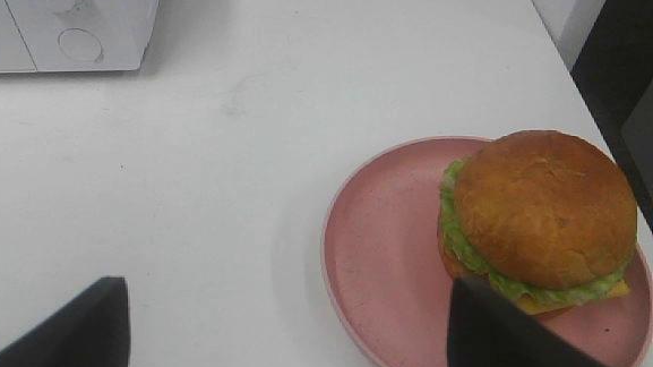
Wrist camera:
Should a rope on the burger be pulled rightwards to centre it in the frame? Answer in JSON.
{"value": "no"}
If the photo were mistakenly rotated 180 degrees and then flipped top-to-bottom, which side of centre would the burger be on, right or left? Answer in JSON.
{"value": "left"}
